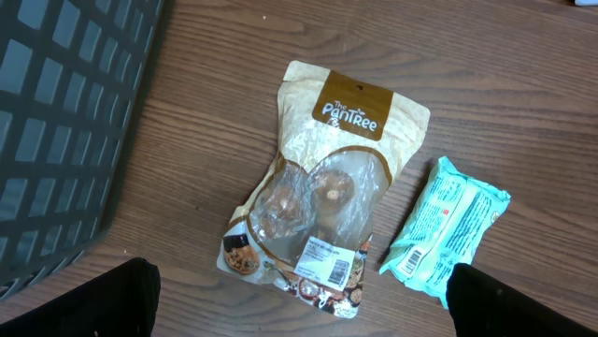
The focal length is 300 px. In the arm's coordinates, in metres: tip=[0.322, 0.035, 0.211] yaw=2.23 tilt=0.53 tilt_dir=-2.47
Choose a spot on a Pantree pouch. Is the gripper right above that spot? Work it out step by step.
Pantree pouch: pixel (295, 244)
Going straight down, the gripper lands at: (299, 221)
Error right in the picture: about -0.003 m
Error up in the picture: about -0.022 m
Picture right, in the arm's axes = (cos(yaw), sin(yaw)) = (cos(2.23), sin(2.23)) = (-0.612, 0.790)
Picture up, in the arm's axes = (-sin(yaw), cos(yaw)) = (-0.790, -0.612)
Move = error right * picture right + error up * picture up = -0.003 * (-0.612, 0.790) + (-0.022) * (-0.790, -0.612) = (0.019, 0.011) m
New position = tip + move = (0.322, 0.035) + (0.019, 0.011) = (0.341, 0.046) m
Length of the move = sqrt(0.019^2 + 0.011^2) = 0.022 m
Lined up (within 0.02 m)? 0.022 >= 0.02, so no
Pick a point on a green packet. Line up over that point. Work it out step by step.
Green packet: pixel (462, 204)
Going straight down, the gripper lands at: (299, 221)
Error right in the picture: about 0.152 m
Error up in the picture: about 0.016 m
Picture right, in the arm's axes = (cos(yaw), sin(yaw)) = (cos(2.23), sin(2.23)) = (-0.612, 0.790)
Picture up, in the arm's axes = (-sin(yaw), cos(yaw)) = (-0.790, -0.612)
Move = error right * picture right + error up * picture up = 0.152 * (-0.612, 0.790) + 0.016 * (-0.790, -0.612) = (-0.106, 0.110) m
New position = tip + move = (0.322, 0.035) + (-0.106, 0.110) = (0.216, 0.145) m
Length of the move = sqrt((-0.106)^2 + 0.110^2) = 0.153 m
Lined up before moving (within 0.02 m)? 0.153 >= 0.02, so no
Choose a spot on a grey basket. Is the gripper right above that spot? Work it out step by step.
Grey basket: pixel (79, 48)
Going straight down, the gripper lands at: (299, 221)
Error right in the picture: about -0.142 m
Error up in the picture: about 0.117 m
Picture right, in the arm's axes = (cos(yaw), sin(yaw)) = (cos(2.23), sin(2.23)) = (-0.612, 0.790)
Picture up, in the arm's axes = (-sin(yaw), cos(yaw)) = (-0.790, -0.612)
Move = error right * picture right + error up * picture up = -0.142 * (-0.612, 0.790) + 0.117 * (-0.790, -0.612) = (-0.006, -0.184) m
New position = tip + move = (0.322, 0.035) + (-0.006, -0.184) = (0.316, -0.149) m
Length of the move = sqrt((-0.006)^2 + (-0.184)^2) = 0.184 m
Lined up (within 0.02 m)? 0.184 >= 0.02, so no
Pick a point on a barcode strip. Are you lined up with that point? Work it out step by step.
Barcode strip: pixel (341, 266)
Going straight down, the gripper lands at: (299, 221)
Error right in the picture: about 0.039 m
Error up in the picture: about -0.041 m
Picture right, in the arm's axes = (cos(yaw), sin(yaw)) = (cos(2.23), sin(2.23)) = (-0.612, 0.790)
Picture up, in the arm's axes = (-sin(yaw), cos(yaw)) = (-0.790, -0.612)
Move = error right * picture right + error up * picture up = 0.039 * (-0.612, 0.790) + (-0.041) * (-0.790, -0.612) = (0.009, 0.056) m
New position = tip + move = (0.322, 0.035) + (0.009, 0.056) = (0.331, 0.091) m
Length of the move = sqrt(0.009^2 + 0.056^2) = 0.057 m
Lined up (within 0.02 m)? 0.057 >= 0.02, so no
